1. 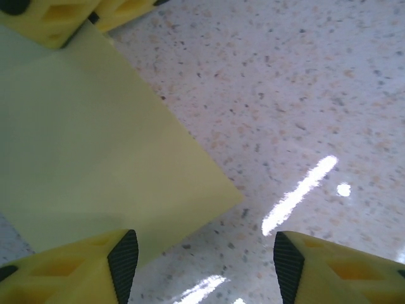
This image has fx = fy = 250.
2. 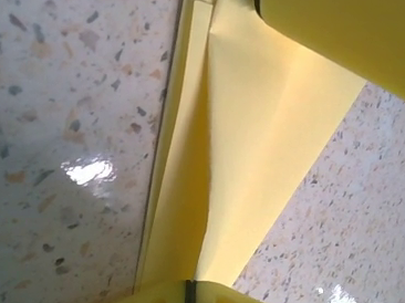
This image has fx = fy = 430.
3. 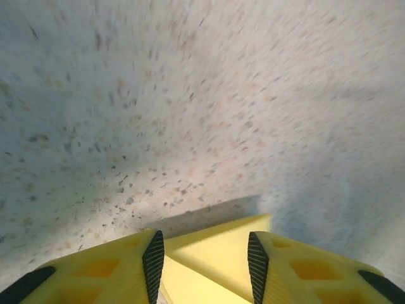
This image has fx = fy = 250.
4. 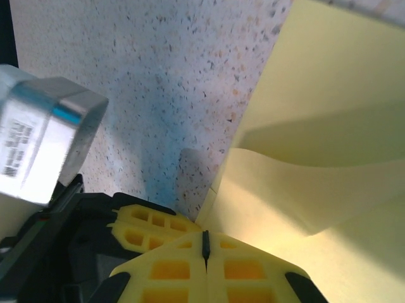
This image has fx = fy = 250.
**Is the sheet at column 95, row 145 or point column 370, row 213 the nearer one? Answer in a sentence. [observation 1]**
The closer one is the sheet at column 95, row 145.

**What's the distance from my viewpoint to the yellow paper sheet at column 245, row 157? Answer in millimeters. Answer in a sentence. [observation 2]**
It's 106 mm away.

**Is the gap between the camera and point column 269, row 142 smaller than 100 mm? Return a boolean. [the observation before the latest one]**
False

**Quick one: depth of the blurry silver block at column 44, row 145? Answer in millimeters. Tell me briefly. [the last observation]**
Approximately 82 mm.

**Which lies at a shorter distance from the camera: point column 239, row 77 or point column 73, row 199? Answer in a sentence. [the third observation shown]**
Pretty sure it's point column 73, row 199.

